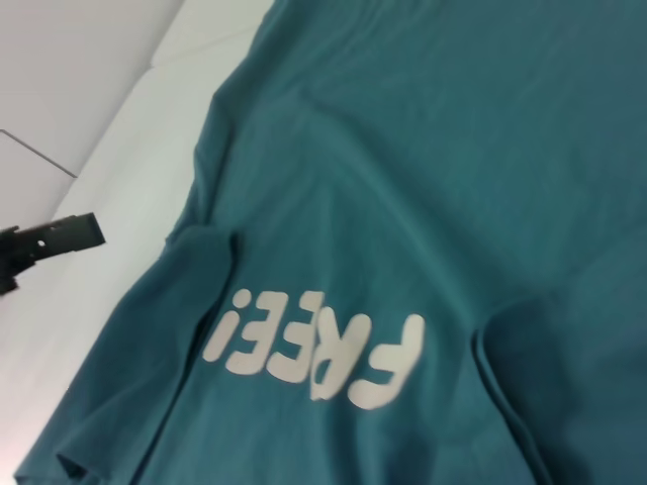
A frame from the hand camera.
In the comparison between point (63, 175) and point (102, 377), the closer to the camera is point (102, 377).
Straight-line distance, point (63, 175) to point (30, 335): 272 millimetres.
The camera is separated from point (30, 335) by 643 millimetres.
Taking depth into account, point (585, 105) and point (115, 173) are 577 millimetres apart.
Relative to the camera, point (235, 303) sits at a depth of 395 millimetres.
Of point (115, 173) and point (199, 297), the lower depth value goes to point (199, 297).
